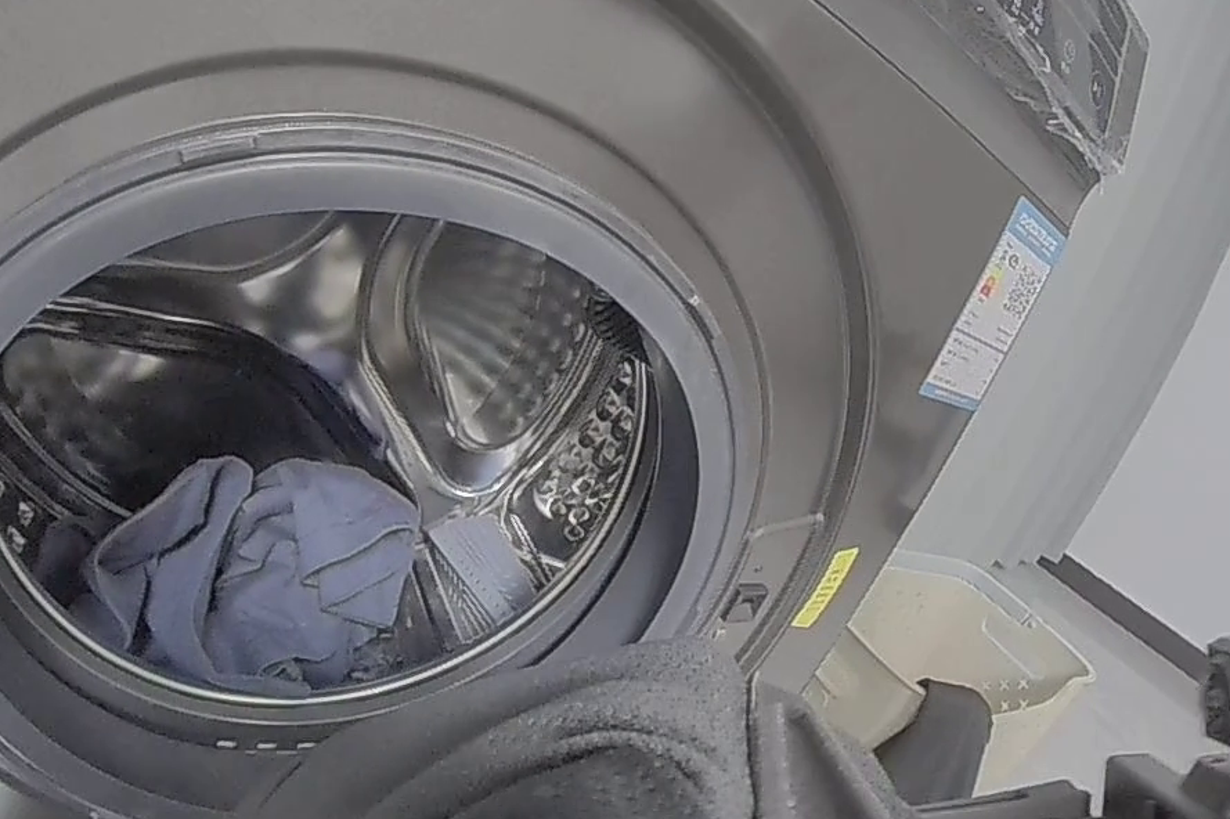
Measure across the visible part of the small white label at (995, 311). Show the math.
True size ~ 11.3 cm
Endpoints: (947, 404), (1045, 216)
Size in the image = sqrt((1045 - 947)**2 + (404 - 216)**2) = 212 px
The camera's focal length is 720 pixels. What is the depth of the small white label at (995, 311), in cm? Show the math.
Distance from the camera = focal length * true size / size in the image = 720 * 11.3 / 212 = 38.4 cm
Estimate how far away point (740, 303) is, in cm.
28.2
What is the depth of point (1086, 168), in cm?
35.1
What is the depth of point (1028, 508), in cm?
201.6
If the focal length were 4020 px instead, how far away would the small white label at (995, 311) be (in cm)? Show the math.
Distance from the camera = focal length * true size / size in the image = 4020 * 11.3 / 212 = 214.3 cm
